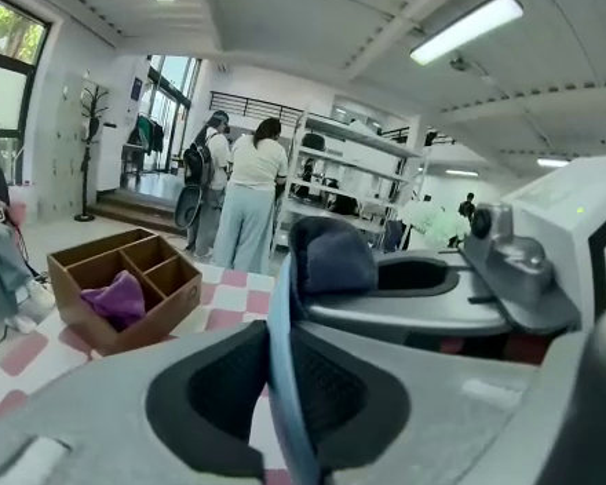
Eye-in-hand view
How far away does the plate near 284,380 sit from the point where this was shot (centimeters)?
8.9 centimeters or so.
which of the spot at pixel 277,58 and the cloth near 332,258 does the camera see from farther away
The spot at pixel 277,58, I'd say.
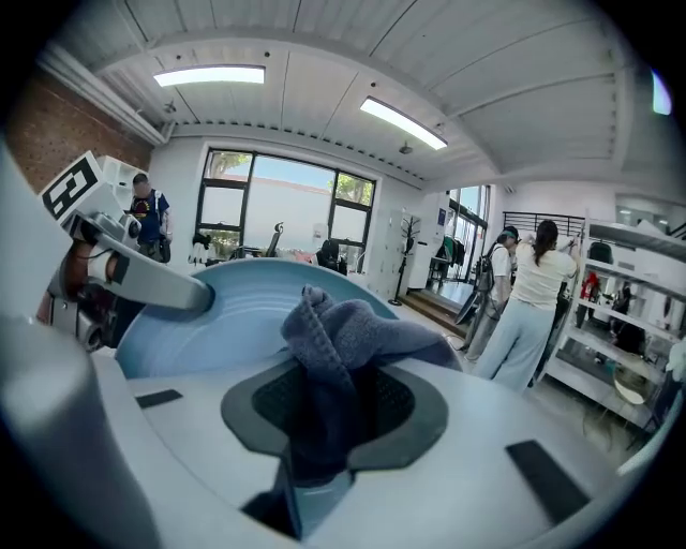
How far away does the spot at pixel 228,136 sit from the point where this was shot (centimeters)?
209.0 centimeters or so.
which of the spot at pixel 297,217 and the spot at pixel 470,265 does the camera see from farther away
The spot at pixel 470,265, I'd say.
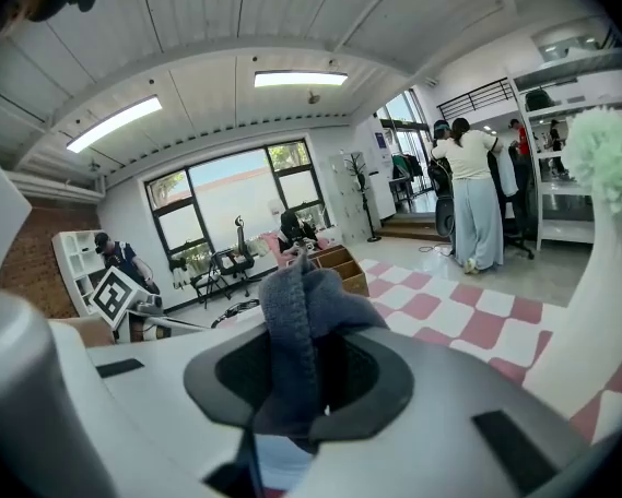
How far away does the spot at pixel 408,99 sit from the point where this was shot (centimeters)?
400.2 centimeters or so.
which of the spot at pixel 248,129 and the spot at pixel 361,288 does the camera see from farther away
The spot at pixel 248,129, I'd say.
